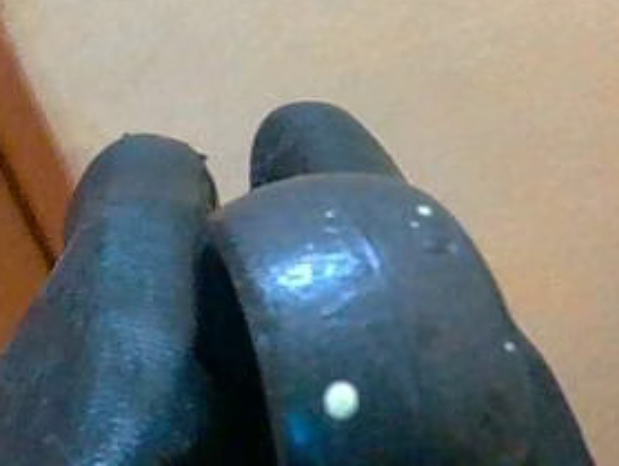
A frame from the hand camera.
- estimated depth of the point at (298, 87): 19.4 inches
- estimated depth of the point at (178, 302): 2.5 inches
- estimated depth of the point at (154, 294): 2.5 inches
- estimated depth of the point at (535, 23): 19.1 inches
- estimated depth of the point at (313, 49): 19.0 inches
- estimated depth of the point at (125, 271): 2.5 inches
